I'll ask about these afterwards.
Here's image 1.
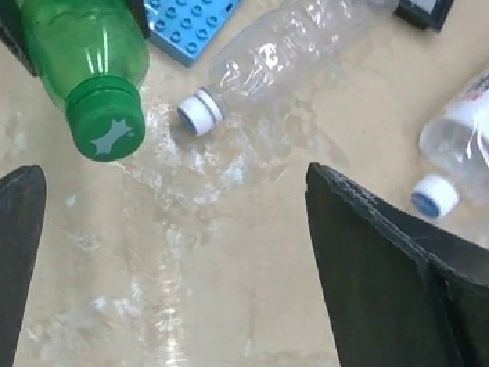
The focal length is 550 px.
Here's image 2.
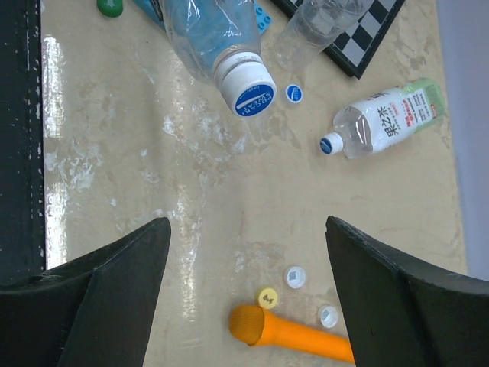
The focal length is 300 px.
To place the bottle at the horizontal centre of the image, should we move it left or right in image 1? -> right
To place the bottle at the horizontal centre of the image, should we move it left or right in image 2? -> left
